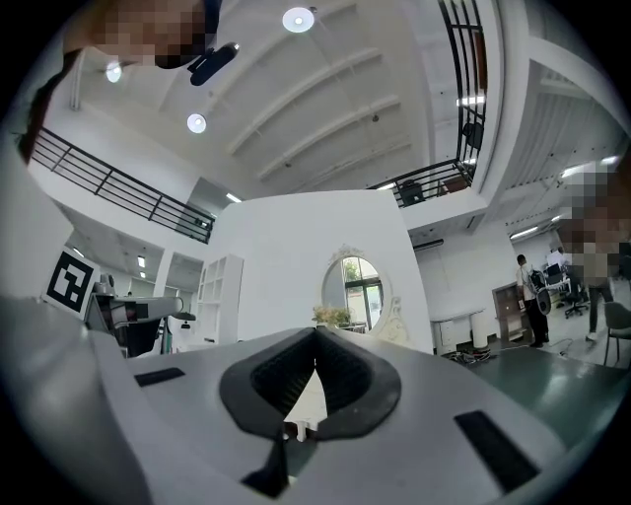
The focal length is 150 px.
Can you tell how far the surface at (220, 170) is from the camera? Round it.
approximately 3.8 meters
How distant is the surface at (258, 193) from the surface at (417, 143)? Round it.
approximately 5.5 meters
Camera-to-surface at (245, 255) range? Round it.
approximately 2.0 meters
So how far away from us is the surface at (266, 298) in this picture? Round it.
approximately 1.5 meters
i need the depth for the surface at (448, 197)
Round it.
approximately 2.0 meters
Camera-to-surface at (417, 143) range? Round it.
approximately 3.3 meters
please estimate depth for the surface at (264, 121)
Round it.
approximately 3.2 meters
